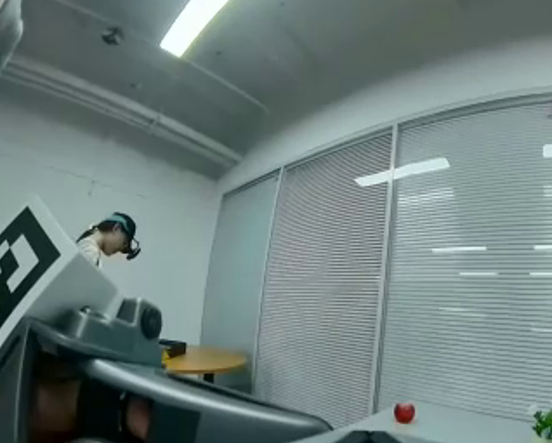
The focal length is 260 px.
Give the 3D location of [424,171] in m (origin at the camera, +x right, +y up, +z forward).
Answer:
(0.820, 0.334, 1.378)

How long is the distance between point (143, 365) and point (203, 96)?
3.72 metres

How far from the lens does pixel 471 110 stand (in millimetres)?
1267

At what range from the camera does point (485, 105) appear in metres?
1.20

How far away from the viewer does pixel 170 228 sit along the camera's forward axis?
10.132 feet

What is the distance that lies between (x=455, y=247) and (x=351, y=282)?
64.8 centimetres

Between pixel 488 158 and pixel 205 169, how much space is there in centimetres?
309.2

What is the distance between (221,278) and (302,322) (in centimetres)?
131.7

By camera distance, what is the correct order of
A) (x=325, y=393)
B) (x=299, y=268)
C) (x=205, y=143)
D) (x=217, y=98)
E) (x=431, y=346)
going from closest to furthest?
(x=431, y=346) < (x=325, y=393) < (x=299, y=268) < (x=205, y=143) < (x=217, y=98)

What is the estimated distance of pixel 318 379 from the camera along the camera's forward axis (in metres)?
1.43

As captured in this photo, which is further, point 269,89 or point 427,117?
point 269,89

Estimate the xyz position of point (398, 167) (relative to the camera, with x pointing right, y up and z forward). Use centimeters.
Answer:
(72.3, 36.5, 153.2)

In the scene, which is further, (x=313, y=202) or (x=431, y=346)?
(x=313, y=202)

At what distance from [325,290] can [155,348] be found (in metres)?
1.57

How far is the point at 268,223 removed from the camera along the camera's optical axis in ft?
7.84

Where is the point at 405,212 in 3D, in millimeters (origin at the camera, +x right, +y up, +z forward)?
(710, 78, 1375)

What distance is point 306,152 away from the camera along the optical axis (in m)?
2.27

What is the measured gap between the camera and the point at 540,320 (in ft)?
2.11

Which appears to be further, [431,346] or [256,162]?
[256,162]

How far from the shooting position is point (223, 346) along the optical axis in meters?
2.41

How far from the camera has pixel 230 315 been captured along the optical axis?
244.8 centimetres

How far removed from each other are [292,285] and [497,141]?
1.60m

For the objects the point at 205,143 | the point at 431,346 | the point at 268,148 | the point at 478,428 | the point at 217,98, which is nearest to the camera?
the point at 478,428
